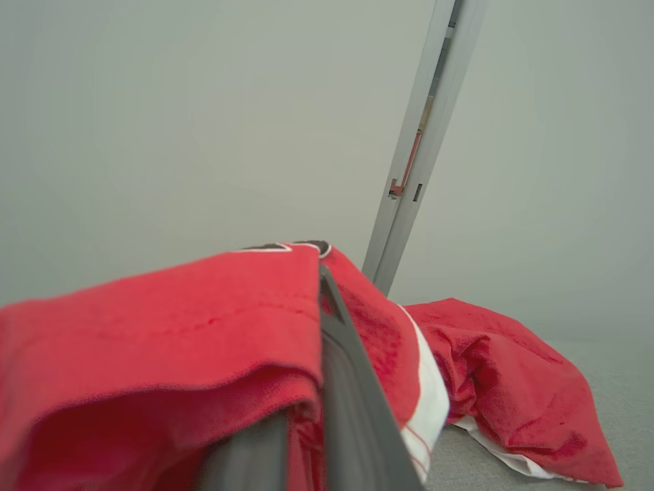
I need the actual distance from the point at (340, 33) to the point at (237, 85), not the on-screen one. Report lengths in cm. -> 18.2cm
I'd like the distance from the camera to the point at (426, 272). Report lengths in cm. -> 74.7cm
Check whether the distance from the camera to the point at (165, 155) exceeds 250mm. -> yes
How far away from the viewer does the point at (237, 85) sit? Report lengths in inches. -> 20.6in
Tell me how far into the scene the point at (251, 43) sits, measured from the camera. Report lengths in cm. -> 50.3cm
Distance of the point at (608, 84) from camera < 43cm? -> no
